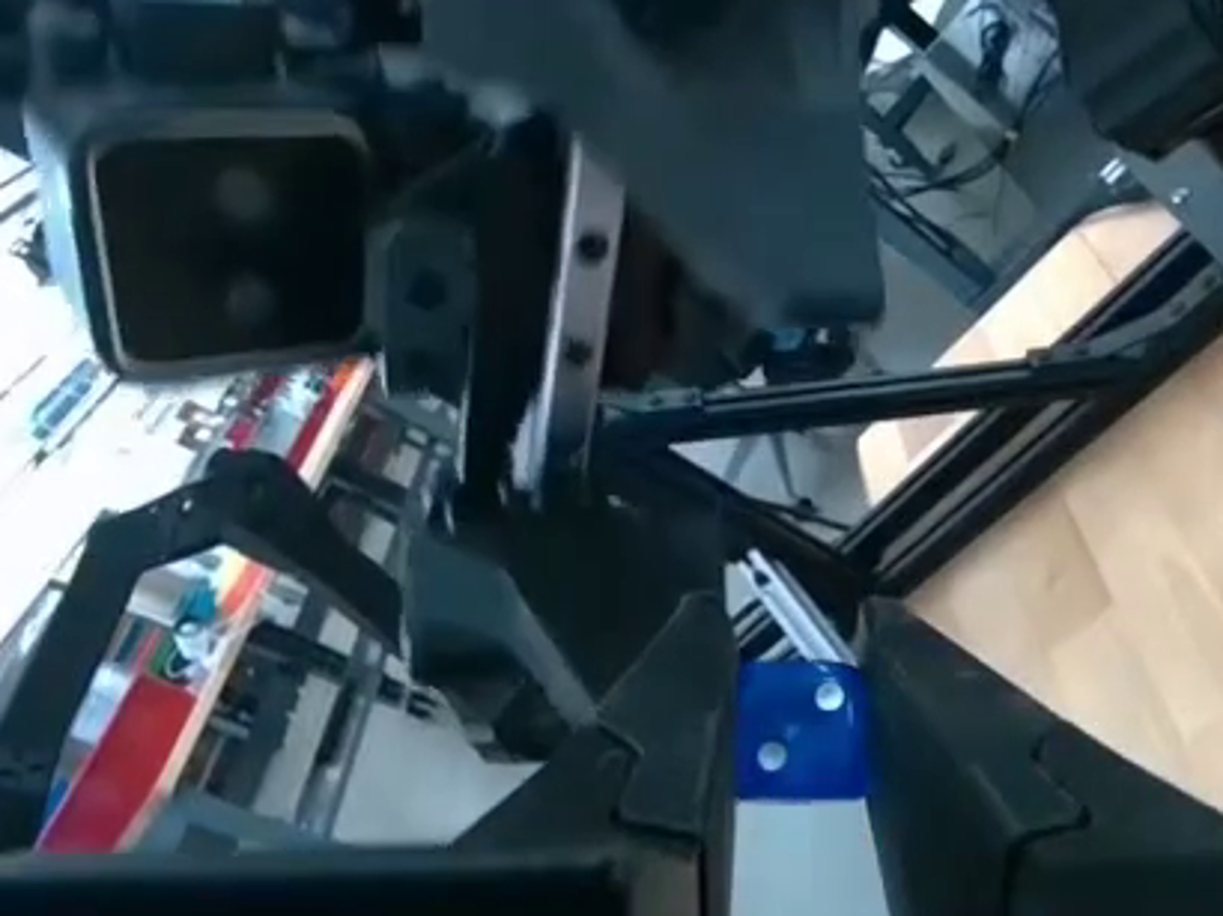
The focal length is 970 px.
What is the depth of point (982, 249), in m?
2.022
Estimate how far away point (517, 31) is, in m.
0.132
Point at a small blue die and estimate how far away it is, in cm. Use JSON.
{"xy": [800, 729], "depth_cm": 9.3}
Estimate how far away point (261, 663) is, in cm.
377.1
